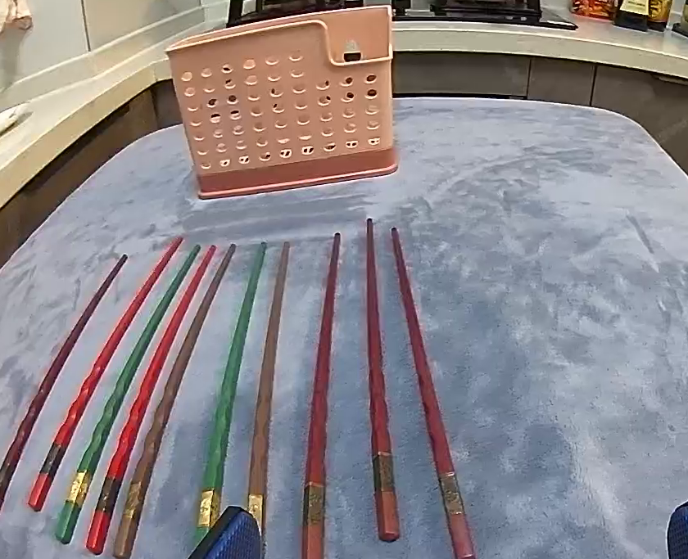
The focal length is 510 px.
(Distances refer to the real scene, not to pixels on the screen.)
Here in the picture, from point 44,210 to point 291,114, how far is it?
420mm

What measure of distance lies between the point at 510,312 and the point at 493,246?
0.068 m

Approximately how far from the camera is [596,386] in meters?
0.224

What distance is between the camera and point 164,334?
1.015 feet

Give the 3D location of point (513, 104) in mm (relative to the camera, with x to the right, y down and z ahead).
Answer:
(200, -227, 588)

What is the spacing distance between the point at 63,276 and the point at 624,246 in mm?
449

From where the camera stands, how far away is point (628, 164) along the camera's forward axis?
431 mm

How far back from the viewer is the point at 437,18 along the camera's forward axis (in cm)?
85.7

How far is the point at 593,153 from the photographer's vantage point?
1.489 feet

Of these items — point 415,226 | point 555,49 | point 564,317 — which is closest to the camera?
point 564,317

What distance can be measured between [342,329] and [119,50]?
38.05 inches

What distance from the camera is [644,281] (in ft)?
0.933

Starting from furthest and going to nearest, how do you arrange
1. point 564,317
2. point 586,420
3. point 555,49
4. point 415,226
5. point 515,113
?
point 555,49
point 515,113
point 415,226
point 564,317
point 586,420

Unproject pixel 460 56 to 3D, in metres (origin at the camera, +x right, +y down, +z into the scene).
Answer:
(0.178, -0.390, 0.803)

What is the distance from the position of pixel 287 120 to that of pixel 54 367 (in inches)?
10.19

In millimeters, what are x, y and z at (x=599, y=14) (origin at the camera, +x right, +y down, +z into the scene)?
(574, -696, 1027)

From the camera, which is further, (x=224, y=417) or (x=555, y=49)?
(x=555, y=49)

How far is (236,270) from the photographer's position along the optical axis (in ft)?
1.154

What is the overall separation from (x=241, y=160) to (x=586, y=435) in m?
0.356

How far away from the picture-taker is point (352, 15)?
41.0 cm

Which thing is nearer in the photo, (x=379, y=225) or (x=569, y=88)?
(x=379, y=225)

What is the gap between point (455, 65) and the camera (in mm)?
816

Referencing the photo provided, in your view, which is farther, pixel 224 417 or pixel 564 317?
pixel 564 317
